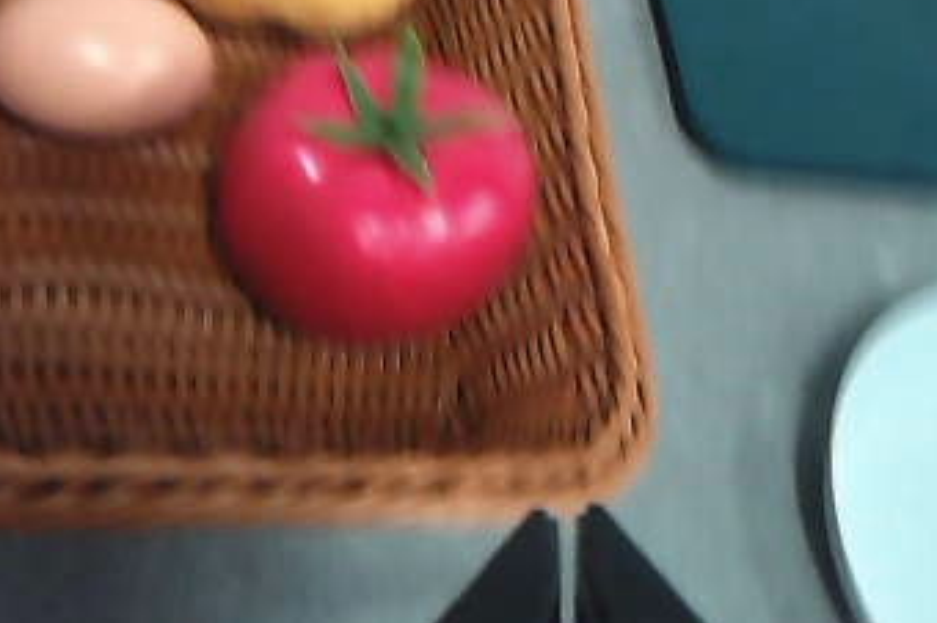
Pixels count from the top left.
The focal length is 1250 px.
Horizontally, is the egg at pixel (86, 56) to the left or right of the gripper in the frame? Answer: left
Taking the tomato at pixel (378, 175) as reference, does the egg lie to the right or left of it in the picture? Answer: left
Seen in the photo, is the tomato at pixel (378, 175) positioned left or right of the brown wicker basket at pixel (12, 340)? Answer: right
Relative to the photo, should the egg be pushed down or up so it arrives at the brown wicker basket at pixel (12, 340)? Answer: down
